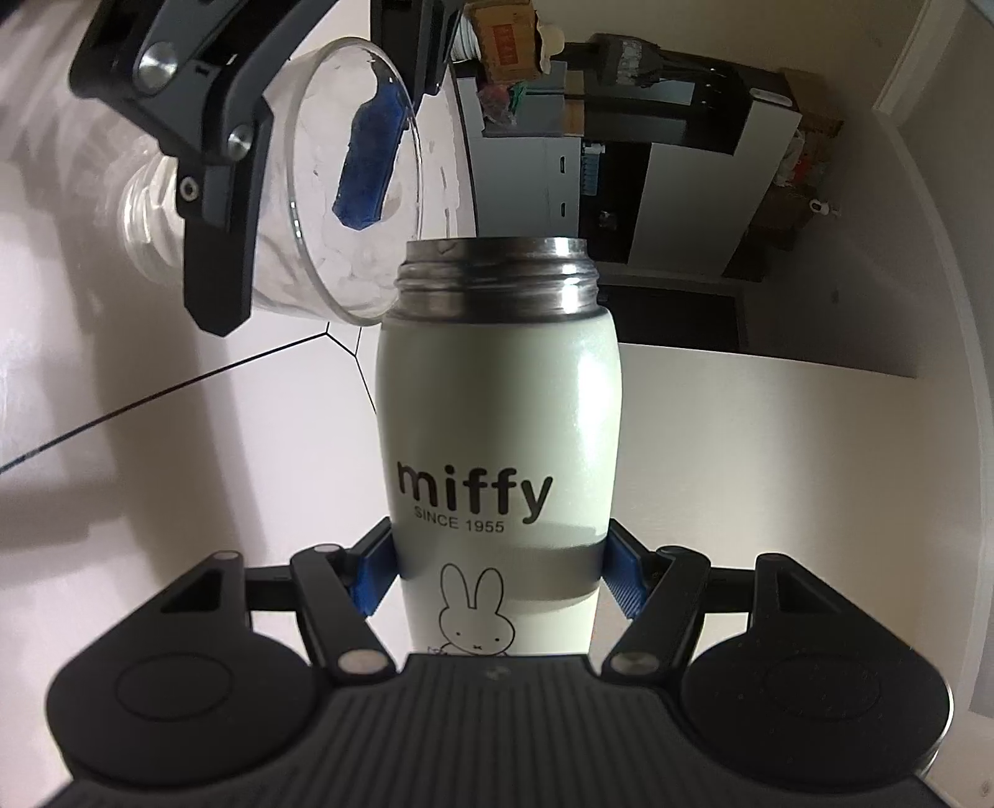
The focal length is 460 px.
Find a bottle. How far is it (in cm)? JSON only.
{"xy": [498, 368], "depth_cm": 8.1}
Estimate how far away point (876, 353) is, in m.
1.670
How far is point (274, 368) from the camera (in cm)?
21.7
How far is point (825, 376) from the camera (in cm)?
136.5
